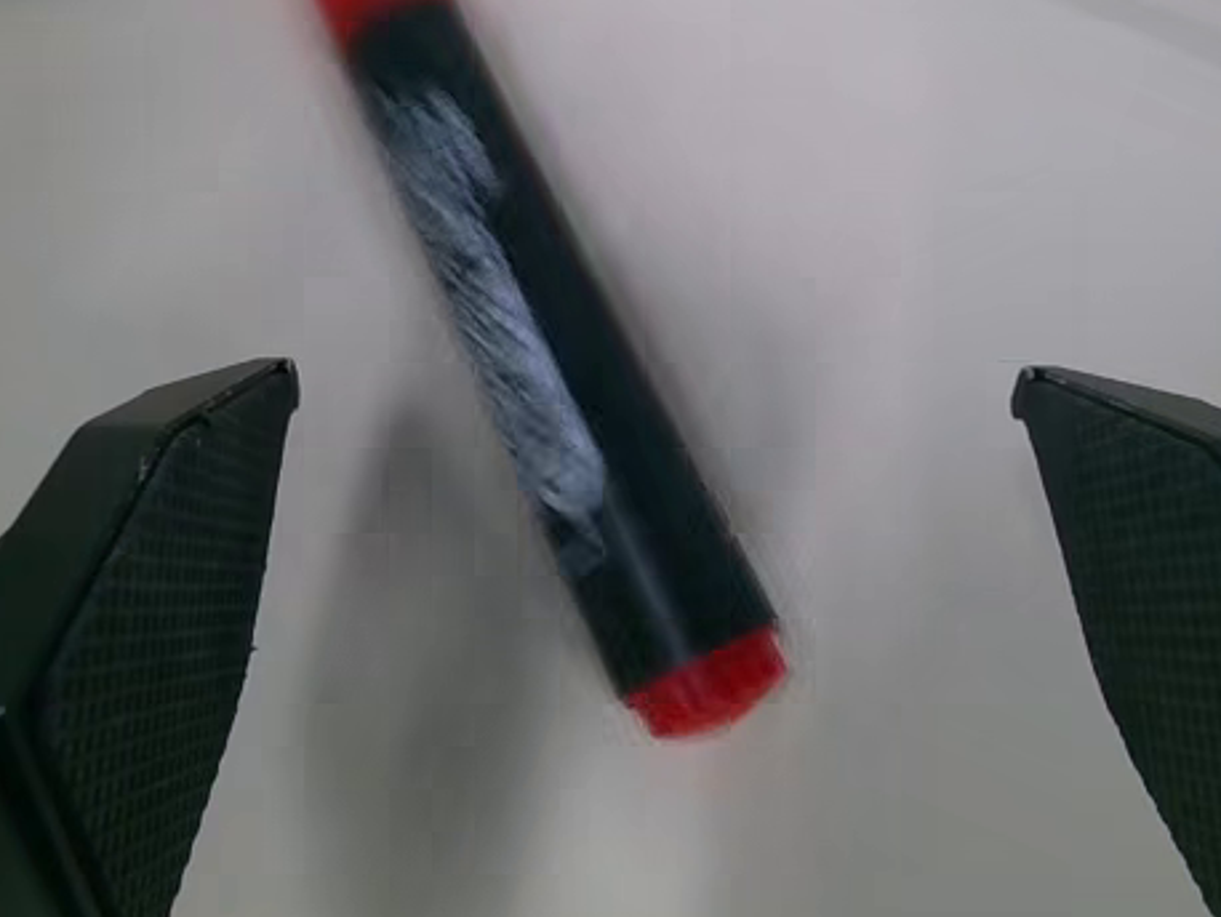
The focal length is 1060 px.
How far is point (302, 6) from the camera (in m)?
0.15
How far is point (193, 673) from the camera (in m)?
0.07
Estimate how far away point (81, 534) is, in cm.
6.5
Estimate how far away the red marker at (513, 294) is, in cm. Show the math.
Physical size ~ 1.7 cm
Edges: (453, 325), (584, 259)
Apparent size = sqrt((584 - 453)**2 + (325 - 259)**2) = 147 px
Distance = focal length * physical size / apparent size = 1060 * 1.7 / 147 = 12.3 cm
